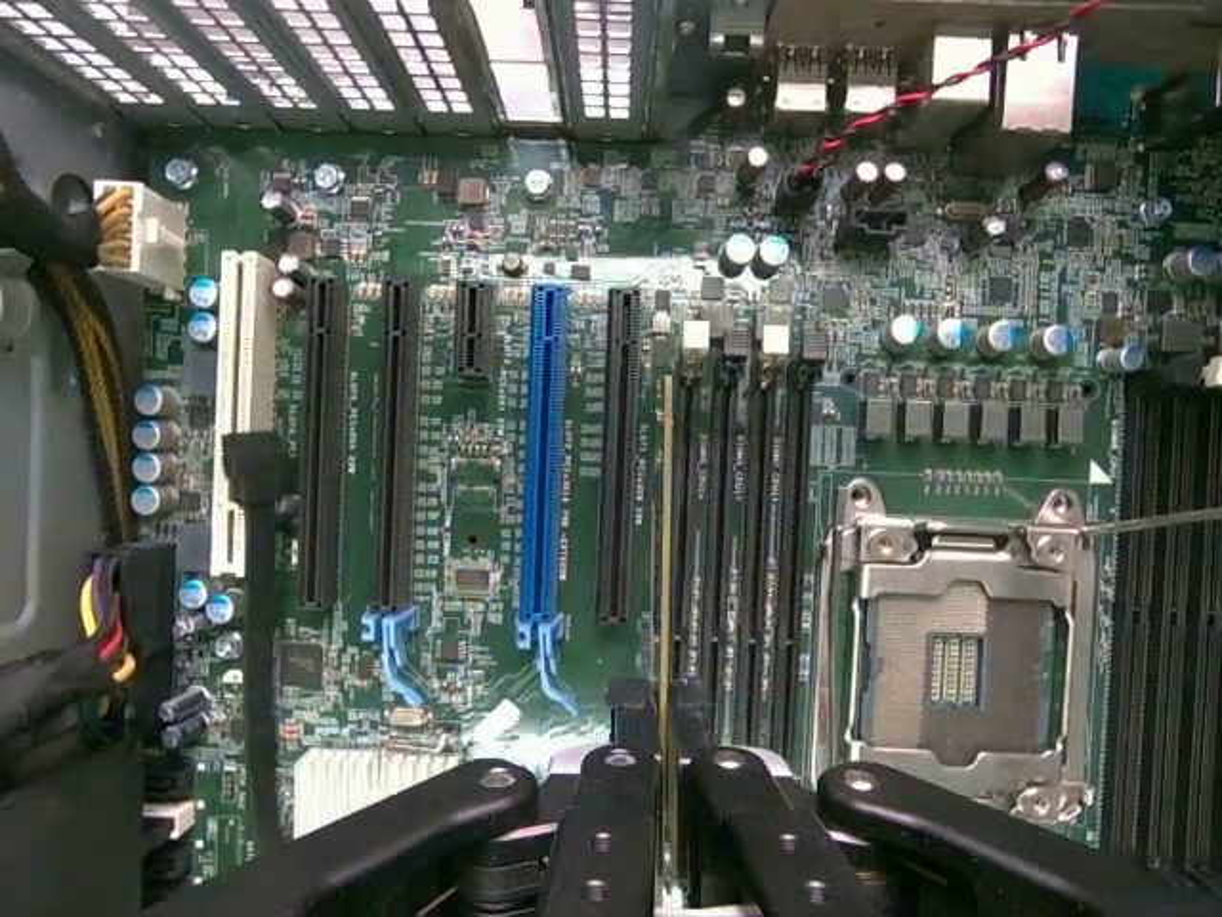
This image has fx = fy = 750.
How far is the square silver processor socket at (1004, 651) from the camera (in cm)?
20.9
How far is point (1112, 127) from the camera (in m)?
0.205
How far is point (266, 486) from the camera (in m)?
0.192
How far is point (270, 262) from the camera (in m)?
0.201
